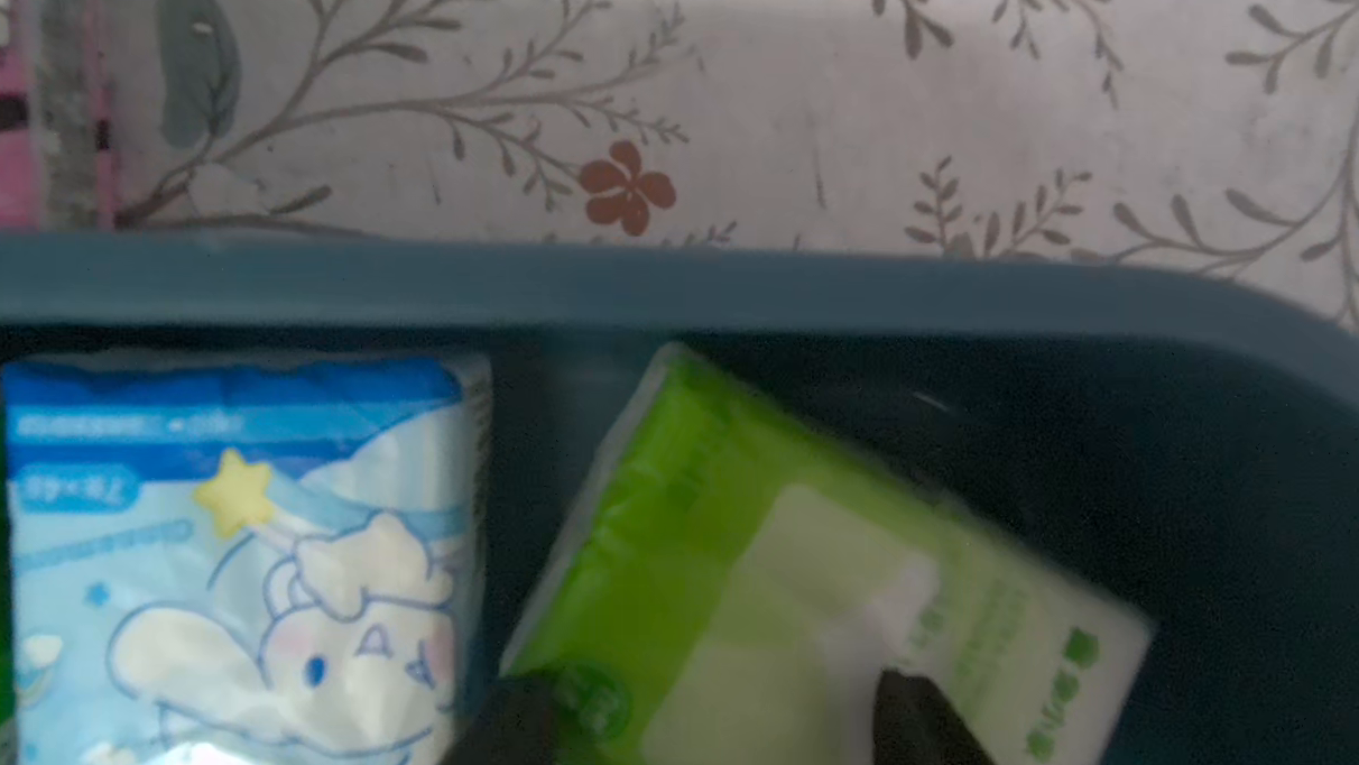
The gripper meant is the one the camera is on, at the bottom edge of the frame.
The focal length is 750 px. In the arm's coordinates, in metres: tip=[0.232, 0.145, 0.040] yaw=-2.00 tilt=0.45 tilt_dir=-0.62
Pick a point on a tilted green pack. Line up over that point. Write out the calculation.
Tilted green pack: pixel (807, 555)
Going straight down, the gripper lands at: (715, 725)
Error right in the picture ~ 0.010 m
Error up in the picture ~ 0.022 m
Picture right, in the arm's axes = (cos(yaw), sin(yaw)) = (cos(-2.00), sin(-2.00)) = (-0.416, -0.909)
Picture up, in the arm's axes = (-sin(yaw), cos(yaw)) = (0.909, -0.416)
Move = error right * picture right + error up * picture up = 0.010 * (-0.416, -0.909) + 0.022 * (0.909, -0.416) = (0.016, -0.018) m
Goal = tip + move = (0.232, 0.145) + (0.016, -0.018) = (0.248, 0.127) m
Distance to move = sqrt(0.016**2 + (-0.018)**2) = 0.024 m
Lined up to begin with (within 0.02 m)? 0.024 >= 0.02, so no
